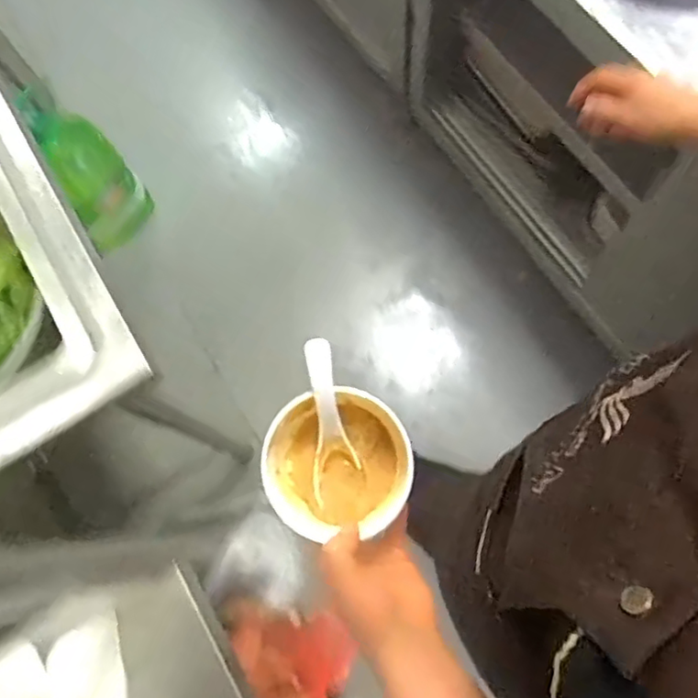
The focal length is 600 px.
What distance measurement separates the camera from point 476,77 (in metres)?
1.30

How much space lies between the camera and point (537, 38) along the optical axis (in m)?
0.97

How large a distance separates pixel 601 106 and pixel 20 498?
114.1 centimetres

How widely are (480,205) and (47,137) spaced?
1.00 metres

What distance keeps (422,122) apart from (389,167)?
0.505 ft

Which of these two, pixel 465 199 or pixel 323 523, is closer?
pixel 323 523

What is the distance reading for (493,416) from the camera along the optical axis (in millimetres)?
1432

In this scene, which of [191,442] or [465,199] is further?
[465,199]

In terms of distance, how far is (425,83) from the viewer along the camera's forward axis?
1419mm

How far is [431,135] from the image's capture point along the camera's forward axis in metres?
1.47

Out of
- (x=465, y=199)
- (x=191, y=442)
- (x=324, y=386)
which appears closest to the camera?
(x=324, y=386)

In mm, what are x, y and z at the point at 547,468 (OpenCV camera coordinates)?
(132, 78, 407)

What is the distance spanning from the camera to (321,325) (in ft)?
5.57

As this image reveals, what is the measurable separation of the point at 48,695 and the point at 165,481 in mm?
642

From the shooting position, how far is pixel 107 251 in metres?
1.51

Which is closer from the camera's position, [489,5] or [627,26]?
[627,26]

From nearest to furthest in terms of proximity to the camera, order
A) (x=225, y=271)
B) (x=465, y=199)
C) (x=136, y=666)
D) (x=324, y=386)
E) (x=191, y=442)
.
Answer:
(x=324, y=386), (x=136, y=666), (x=191, y=442), (x=465, y=199), (x=225, y=271)

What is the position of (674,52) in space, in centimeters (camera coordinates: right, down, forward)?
(43.6, -39.6, 76.4)

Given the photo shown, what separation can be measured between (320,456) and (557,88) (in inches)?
35.11

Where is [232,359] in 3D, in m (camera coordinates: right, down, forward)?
(-0.299, 0.021, 1.577)

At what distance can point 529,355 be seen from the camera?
1.46 meters

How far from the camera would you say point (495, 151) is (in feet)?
4.44

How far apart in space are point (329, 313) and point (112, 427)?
2.194 ft
